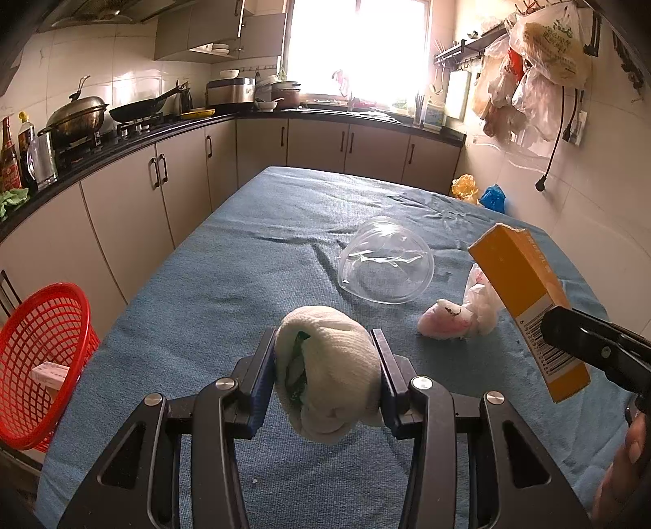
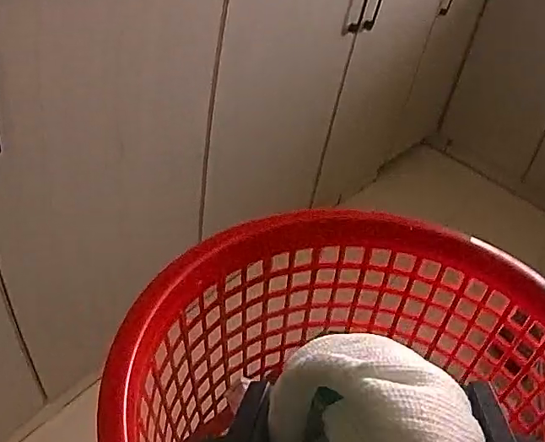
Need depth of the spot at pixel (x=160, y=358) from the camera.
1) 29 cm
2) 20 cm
2)

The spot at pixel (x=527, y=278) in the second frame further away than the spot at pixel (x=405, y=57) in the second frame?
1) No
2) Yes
1)

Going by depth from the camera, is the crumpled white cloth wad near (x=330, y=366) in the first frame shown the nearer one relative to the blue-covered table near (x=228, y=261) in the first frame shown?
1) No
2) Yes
2)

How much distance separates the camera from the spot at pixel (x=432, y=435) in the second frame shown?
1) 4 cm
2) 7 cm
2)

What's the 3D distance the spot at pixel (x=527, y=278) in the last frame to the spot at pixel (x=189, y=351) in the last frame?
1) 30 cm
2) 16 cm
2)

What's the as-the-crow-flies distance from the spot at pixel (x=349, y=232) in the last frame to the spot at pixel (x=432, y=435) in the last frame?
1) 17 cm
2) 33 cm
1)

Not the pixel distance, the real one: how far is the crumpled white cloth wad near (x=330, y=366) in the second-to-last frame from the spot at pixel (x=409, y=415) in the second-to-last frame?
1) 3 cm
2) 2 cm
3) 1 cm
1)

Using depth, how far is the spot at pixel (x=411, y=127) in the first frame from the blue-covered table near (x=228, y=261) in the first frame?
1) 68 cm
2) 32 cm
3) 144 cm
3)

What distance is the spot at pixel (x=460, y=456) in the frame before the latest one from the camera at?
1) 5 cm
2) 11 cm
2)

